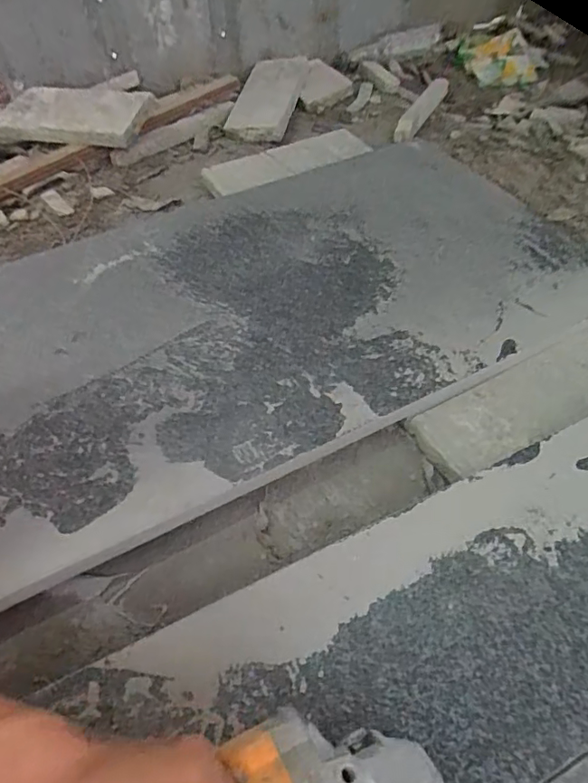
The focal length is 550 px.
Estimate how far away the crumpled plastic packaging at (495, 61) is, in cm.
110.7
